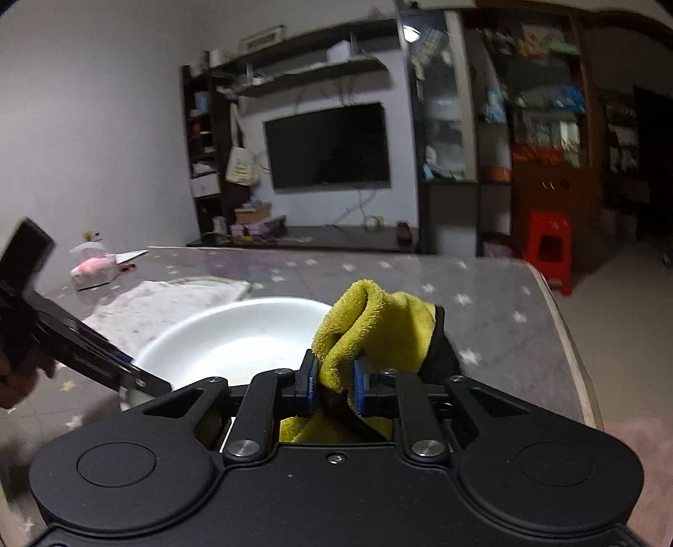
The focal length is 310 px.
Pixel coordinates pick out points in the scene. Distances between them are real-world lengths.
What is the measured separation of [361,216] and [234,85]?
164.1 cm

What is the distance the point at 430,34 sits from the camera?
1478mm

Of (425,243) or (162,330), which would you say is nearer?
(162,330)

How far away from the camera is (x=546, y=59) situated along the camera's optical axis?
1.558 meters

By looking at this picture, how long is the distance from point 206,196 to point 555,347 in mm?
2805

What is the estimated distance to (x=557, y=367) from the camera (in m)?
0.244

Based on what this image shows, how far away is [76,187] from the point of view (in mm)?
1543

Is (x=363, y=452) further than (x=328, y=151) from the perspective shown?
No

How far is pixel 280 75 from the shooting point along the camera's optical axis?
1.963m

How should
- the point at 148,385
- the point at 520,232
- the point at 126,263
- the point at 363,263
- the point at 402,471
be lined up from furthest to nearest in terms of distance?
1. the point at 520,232
2. the point at 126,263
3. the point at 363,263
4. the point at 148,385
5. the point at 402,471

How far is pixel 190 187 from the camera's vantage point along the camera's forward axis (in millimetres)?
2579

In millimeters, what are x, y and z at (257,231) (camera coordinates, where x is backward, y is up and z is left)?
(-2456, 376, 627)

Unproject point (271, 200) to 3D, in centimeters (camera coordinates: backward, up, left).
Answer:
(-273.4, 69.8, 57.5)

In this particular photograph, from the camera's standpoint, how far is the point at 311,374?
103 mm

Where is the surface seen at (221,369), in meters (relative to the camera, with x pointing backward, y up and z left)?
(-0.298, -0.092, 0.116)

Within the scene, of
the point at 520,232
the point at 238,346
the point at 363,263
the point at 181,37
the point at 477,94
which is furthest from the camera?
the point at 181,37

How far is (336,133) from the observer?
223.5 centimetres

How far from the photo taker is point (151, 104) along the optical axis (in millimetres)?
2009

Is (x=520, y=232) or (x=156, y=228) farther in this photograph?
(x=156, y=228)

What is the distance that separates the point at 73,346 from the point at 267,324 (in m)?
0.211

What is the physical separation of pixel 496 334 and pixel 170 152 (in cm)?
280.5

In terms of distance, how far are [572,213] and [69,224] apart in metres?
3.497

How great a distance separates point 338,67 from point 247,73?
32.00 inches
